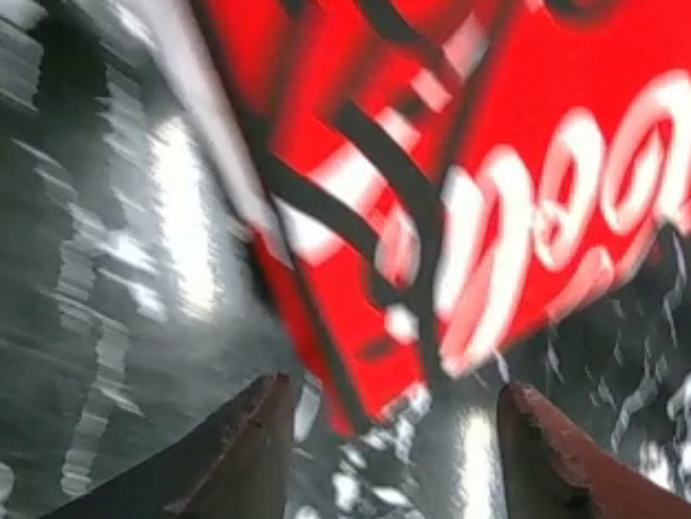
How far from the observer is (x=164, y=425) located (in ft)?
0.88

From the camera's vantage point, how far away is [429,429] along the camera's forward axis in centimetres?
31.0

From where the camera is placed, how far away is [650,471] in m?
0.37

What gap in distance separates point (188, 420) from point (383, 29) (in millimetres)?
136

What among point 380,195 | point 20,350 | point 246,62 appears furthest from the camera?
point 20,350

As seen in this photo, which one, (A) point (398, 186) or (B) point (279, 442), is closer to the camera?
(B) point (279, 442)

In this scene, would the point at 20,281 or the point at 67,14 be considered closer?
the point at 67,14

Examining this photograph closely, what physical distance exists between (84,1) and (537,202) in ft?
0.42

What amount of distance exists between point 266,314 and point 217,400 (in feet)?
0.10

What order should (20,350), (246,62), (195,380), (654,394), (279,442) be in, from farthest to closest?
(654,394)
(195,380)
(20,350)
(246,62)
(279,442)

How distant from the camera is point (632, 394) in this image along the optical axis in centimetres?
34.7

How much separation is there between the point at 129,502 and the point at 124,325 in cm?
16.6

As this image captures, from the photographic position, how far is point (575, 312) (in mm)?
316

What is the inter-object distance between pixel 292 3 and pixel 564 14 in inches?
2.83

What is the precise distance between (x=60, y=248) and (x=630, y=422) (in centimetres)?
23.9

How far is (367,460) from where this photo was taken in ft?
1.00

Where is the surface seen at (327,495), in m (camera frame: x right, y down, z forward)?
(-0.006, 0.084, 0.304)

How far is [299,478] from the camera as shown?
0.30 meters

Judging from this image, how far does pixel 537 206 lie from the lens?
240 millimetres

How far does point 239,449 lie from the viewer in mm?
106

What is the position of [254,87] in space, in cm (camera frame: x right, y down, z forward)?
(-2.0, -3.9, 20.0)

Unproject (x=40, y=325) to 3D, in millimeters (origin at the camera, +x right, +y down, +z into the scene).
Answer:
(-83, 18, 241)

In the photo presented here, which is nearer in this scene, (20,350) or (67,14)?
(67,14)
